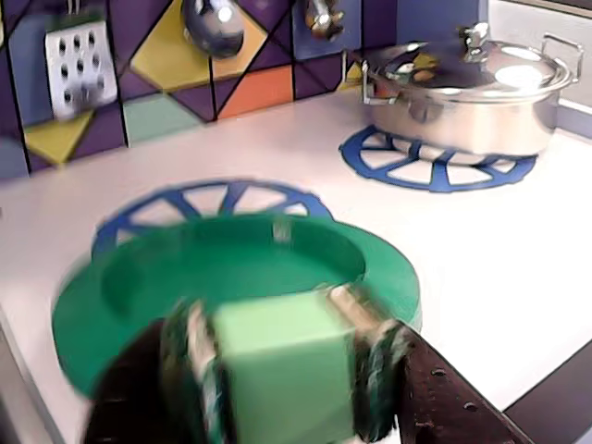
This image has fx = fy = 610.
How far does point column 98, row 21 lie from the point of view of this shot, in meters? Roughly 0.292 m.
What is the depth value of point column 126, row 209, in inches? Its depth is about 10.9 in.
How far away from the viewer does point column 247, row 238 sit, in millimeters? About 223 mm from the camera.
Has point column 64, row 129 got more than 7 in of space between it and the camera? Yes.
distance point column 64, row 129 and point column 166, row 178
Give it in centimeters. Straight line: 6.4 cm.
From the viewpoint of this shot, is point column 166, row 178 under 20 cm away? No.
